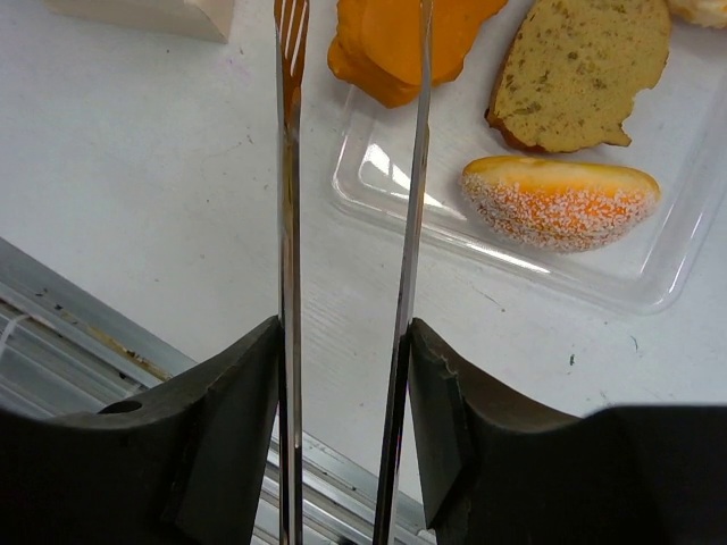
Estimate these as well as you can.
Should a rope on the orange pastry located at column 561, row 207 be pulled leftwards to centre it in the frame?
=> yes
In a vertically flipped version of this photo, is the orange pastry on the left or right?
=> right
